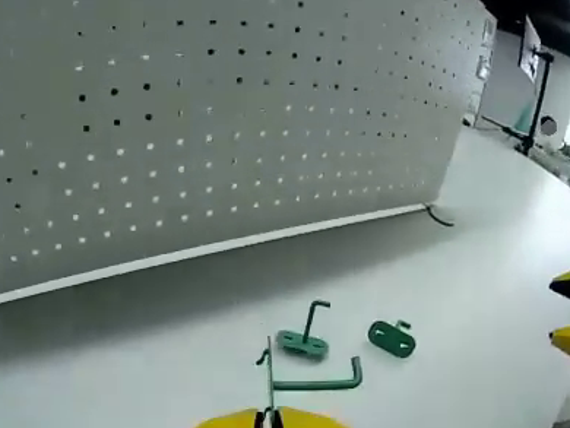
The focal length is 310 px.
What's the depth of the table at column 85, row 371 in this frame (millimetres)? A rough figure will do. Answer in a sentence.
The table at column 85, row 371 lies at roughly 184 millimetres from the camera.
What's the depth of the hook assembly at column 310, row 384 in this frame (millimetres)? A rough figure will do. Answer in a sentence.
The hook assembly at column 310, row 384 lies at roughly 209 millimetres from the camera.
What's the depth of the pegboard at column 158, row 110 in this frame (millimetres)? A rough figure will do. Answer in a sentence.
The pegboard at column 158, row 110 lies at roughly 227 millimetres from the camera.
